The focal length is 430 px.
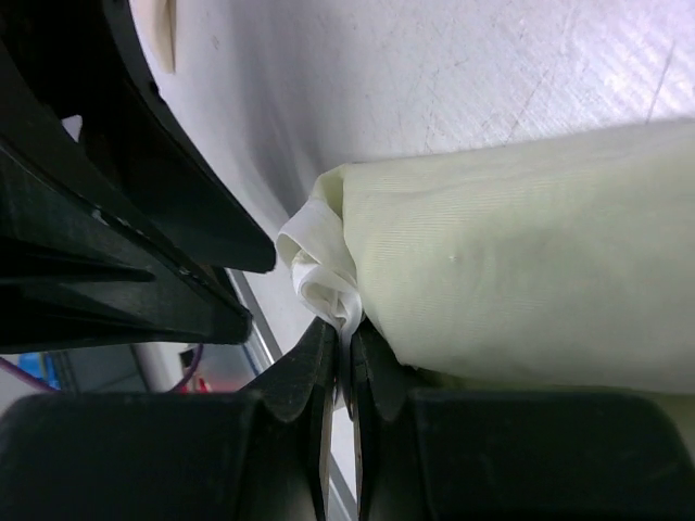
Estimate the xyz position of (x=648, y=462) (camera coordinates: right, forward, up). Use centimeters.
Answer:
(2.2, 3.0, -1.5)

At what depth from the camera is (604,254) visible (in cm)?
6.9

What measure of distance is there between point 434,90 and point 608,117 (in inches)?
1.59

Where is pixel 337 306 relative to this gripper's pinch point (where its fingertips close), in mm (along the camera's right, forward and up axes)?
(1, -24, 5)

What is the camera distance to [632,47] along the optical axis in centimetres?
6.2

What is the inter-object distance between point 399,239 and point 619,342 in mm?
48

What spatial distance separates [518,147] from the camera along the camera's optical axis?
0.084 meters

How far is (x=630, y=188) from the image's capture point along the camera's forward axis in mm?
65

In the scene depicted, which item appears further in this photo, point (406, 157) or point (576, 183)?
point (406, 157)

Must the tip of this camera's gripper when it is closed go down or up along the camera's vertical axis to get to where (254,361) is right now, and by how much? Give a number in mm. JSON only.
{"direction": "down", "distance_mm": 71}

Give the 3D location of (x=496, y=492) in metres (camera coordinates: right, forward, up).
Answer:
(0.010, 0.029, -0.016)

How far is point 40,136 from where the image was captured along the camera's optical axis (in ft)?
0.343

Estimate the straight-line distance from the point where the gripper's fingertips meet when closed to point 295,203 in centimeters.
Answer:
6.0

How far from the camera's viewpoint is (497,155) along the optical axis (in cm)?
8.7

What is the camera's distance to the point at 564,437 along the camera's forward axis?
3.1cm

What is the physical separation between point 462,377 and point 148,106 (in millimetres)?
141

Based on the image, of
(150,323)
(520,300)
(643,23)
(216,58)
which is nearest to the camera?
(643,23)

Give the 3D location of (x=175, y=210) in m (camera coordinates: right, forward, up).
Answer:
(-0.068, 0.171, 0.020)

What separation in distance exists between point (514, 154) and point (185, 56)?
24.0 centimetres

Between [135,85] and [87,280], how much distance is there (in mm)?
72

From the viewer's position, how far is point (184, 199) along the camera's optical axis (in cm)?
16.9

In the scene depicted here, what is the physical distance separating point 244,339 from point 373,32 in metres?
0.101

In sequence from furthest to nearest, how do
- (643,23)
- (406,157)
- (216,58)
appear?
(216,58) > (406,157) > (643,23)

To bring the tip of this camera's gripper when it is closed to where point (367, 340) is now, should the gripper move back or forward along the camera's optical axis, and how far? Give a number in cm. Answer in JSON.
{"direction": "back", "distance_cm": 3.9}

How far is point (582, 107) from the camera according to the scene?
7.1 cm

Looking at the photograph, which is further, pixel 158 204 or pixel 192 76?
pixel 192 76

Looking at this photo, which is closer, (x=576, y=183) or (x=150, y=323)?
(x=576, y=183)
